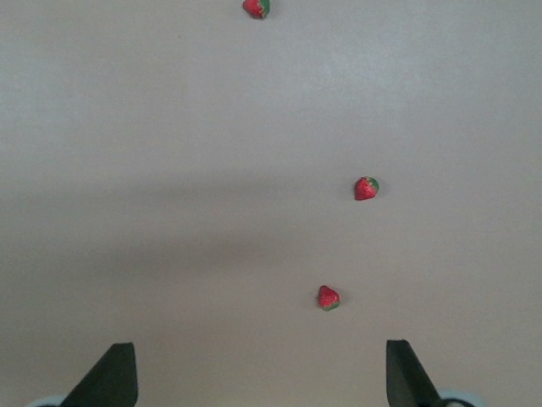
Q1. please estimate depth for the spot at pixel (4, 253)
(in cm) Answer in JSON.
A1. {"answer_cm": 67.6}

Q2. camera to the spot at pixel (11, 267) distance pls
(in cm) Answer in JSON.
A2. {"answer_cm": 68.0}

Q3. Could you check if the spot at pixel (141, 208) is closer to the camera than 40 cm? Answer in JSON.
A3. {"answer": false}

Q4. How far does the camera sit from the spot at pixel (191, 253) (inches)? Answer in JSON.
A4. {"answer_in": 26.1}

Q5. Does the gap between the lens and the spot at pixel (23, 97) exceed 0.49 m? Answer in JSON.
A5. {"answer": true}

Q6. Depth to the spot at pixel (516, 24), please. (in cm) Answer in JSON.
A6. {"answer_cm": 57.1}

